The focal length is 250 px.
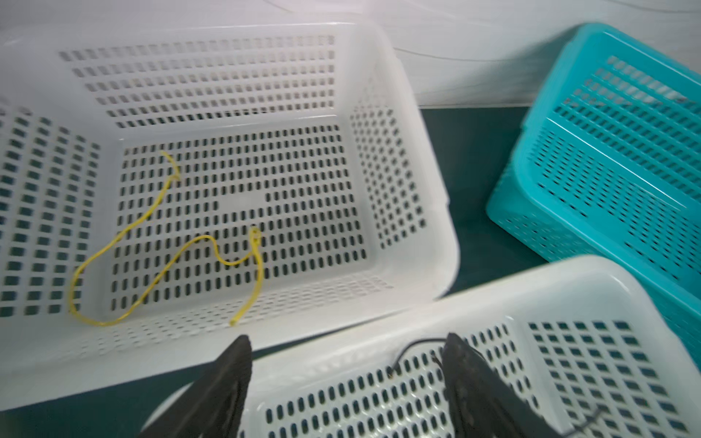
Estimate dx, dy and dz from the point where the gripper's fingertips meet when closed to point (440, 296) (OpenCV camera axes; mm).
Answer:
(64, 4, 73)

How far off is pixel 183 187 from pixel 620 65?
52.7cm

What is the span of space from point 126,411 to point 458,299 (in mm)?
289

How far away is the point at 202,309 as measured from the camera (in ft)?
0.745

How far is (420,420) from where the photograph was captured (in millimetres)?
227

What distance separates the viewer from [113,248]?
0.813 ft

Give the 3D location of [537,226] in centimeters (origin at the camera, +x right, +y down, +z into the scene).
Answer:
(19.0, 1.4, 24.4)

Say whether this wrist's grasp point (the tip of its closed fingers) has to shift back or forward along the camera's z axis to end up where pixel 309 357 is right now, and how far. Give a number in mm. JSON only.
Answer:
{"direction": "forward", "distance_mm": 52}

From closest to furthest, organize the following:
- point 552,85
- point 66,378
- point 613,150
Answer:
point 66,378
point 552,85
point 613,150

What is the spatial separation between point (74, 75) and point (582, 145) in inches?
23.89

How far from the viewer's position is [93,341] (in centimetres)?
18.7

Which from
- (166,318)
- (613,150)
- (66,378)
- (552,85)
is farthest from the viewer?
(613,150)

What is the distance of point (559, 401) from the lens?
0.764 ft

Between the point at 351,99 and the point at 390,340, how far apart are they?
0.245 meters

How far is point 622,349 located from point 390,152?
23.4 cm

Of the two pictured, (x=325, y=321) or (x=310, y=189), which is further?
(x=310, y=189)

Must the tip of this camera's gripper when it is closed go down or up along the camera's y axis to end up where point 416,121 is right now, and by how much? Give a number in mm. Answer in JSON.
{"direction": "up", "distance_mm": 122}

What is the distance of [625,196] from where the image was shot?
334 mm

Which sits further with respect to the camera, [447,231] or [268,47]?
[268,47]

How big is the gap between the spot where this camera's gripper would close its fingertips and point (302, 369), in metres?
0.069

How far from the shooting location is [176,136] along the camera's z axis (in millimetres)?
292

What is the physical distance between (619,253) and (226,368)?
0.275m

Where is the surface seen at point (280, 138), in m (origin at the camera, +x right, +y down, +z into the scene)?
(-0.082, -0.085, 0.306)

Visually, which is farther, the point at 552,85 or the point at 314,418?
the point at 552,85

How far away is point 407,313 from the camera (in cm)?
16.0

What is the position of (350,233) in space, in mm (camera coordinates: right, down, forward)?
(4, 22, 276)

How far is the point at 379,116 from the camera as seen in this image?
246mm
